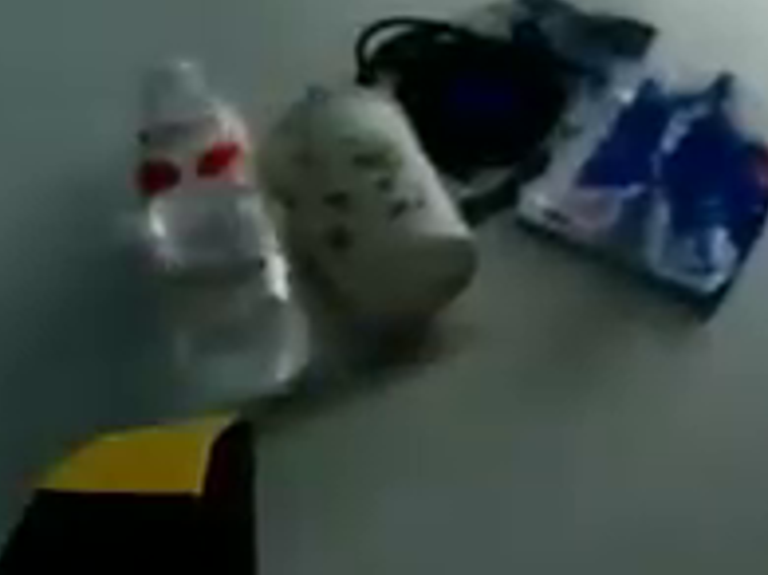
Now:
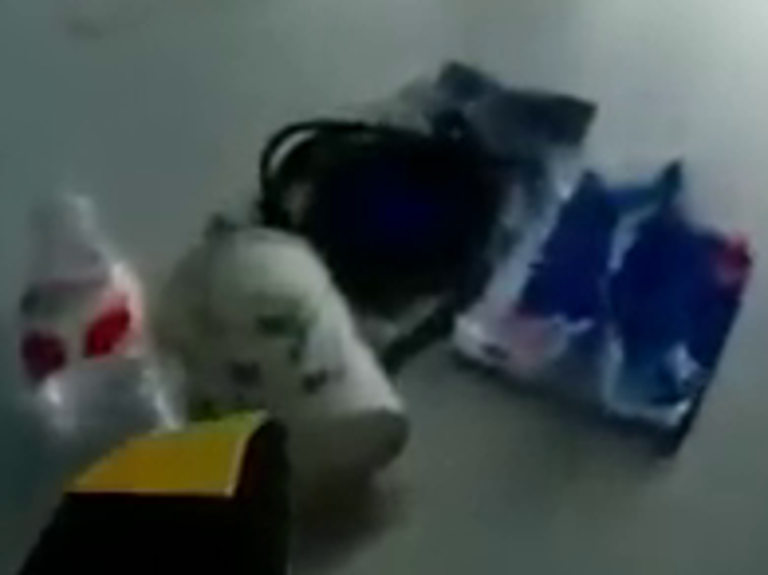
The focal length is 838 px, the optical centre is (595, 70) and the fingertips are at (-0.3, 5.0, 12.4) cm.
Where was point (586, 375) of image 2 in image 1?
[637, 242]
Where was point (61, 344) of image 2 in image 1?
[174, 168]
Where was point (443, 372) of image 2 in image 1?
[508, 232]
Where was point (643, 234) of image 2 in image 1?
[694, 129]
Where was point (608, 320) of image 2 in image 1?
[657, 187]
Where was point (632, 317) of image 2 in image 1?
[679, 190]
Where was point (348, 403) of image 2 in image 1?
[427, 229]
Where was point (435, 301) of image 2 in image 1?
[504, 173]
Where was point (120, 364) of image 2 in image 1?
[226, 190]
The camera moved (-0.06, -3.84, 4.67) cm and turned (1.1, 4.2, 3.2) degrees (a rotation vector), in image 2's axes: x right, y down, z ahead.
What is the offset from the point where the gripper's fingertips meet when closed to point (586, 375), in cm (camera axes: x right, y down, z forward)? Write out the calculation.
Match in image 1: (637, 242)
Lens distortion: too large to triangulate
Depth by eye ≈ 31.5 cm
Right of the camera ≈ -0.3 cm
Down from the camera ≈ 12.0 cm
From the fingertips = (right, down, depth) - fingertips = (-0.3, 12.0, 31.5) - (-0.3, 5.0, 12.4) = (0.0, 7.0, 19.1) cm
Is that point where the fingertips would close? no
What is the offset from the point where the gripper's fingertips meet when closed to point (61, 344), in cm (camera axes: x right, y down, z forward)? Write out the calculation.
Match in image 1: (174, 168)
Lens distortion: too large to triangulate
Depth by eye ≈ 22.4 cm
Right of the camera ≈ -17.6 cm
Down from the camera ≈ 9.0 cm
From the fingertips = (right, down, depth) - fingertips = (-17.6, 9.0, 22.4) - (-0.3, 5.0, 12.4) = (-17.3, 4.0, 10.0) cm
Is that point where the fingertips would close? no
